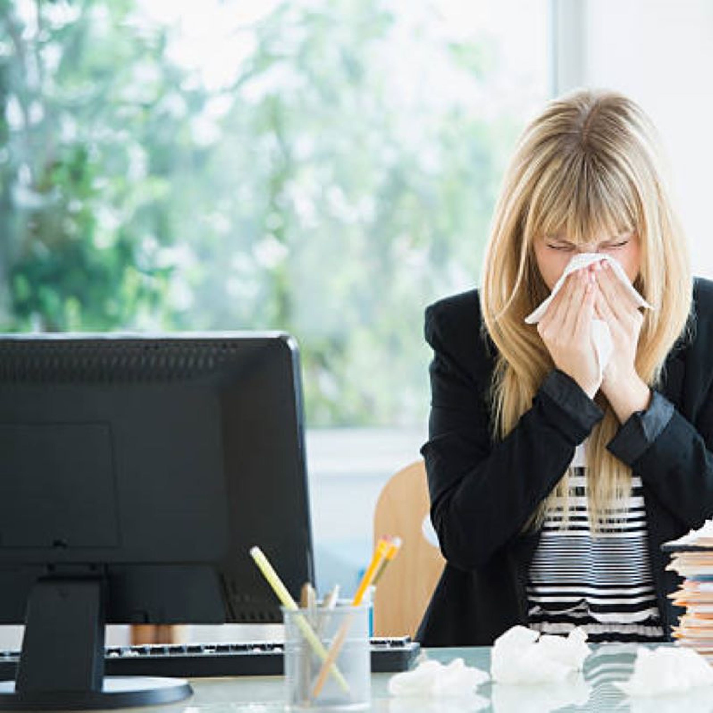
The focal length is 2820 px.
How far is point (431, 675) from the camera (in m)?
2.793
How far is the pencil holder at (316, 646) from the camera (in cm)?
267.9
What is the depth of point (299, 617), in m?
2.699
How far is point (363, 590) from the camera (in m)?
2.670
